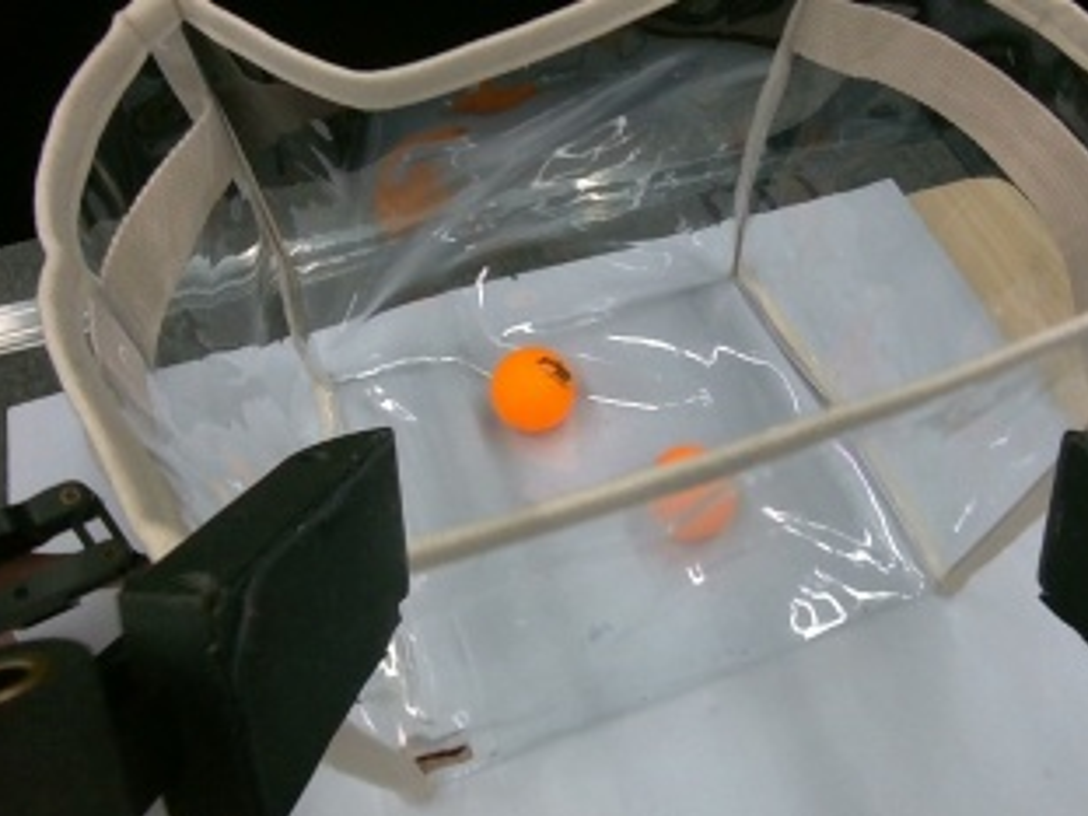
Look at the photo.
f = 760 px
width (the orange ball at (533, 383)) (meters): 0.040
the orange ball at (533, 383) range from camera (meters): 0.362
